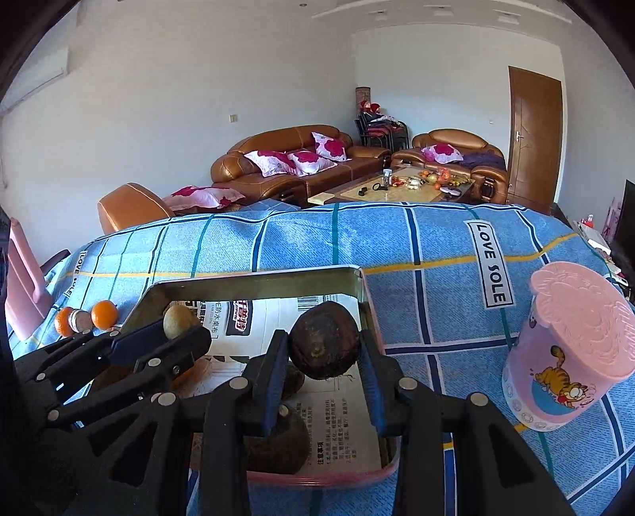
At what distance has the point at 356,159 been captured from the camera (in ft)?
9.135

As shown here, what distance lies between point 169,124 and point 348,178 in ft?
6.408

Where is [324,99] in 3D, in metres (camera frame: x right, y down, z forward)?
(0.071, -2.618, 2.987)

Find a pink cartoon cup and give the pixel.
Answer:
(574,351)

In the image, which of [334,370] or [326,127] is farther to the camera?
[326,127]

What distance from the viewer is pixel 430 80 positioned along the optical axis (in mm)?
2648

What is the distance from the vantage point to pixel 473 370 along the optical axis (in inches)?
5.87

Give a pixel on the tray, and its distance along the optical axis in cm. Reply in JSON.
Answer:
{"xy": [254, 280], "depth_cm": 20.7}

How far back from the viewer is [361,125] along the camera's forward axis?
3.353 m

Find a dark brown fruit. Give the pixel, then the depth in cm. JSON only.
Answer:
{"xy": [324, 346], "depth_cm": 10.6}

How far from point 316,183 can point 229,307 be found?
2056mm

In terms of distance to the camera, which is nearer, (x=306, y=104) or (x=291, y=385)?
(x=291, y=385)

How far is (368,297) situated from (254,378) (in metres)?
0.099

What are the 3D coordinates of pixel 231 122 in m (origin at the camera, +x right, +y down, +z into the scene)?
(-0.968, -1.653, 2.183)

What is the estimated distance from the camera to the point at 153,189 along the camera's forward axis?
1.825 meters

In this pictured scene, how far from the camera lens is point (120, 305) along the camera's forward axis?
0.243m

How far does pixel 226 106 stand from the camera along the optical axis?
2.044 meters

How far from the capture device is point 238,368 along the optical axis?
0.173m

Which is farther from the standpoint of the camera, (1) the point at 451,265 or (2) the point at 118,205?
(2) the point at 118,205

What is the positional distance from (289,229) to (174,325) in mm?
158
